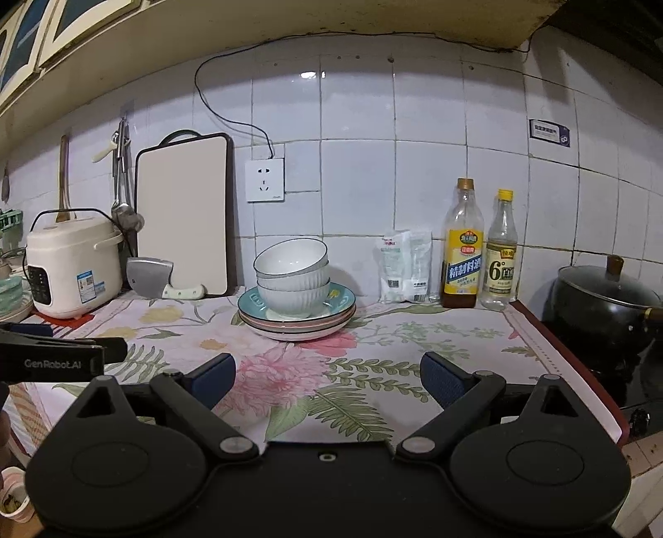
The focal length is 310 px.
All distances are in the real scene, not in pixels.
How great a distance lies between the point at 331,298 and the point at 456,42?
2.027ft

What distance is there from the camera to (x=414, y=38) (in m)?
0.478

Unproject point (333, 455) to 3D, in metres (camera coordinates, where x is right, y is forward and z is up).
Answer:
(0.001, 0.057, -0.035)

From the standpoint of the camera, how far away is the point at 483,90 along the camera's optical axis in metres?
0.493

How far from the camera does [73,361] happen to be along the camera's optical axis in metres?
0.128

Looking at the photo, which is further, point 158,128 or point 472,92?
point 158,128

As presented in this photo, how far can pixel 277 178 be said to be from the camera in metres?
0.617

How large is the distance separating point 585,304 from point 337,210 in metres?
0.519

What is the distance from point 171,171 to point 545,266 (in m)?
0.904

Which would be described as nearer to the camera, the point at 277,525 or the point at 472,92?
the point at 277,525

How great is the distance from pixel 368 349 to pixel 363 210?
303 mm

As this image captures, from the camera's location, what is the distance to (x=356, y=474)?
0.165 ft

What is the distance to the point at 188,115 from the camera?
23.36 inches

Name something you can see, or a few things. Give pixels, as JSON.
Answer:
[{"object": "black pot", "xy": [605, 302]}]

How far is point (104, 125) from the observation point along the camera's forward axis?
618 mm

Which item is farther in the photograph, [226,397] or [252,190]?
[252,190]

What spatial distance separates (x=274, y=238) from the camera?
2.189ft

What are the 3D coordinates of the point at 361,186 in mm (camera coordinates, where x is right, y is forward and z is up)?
(72, 605, 207)
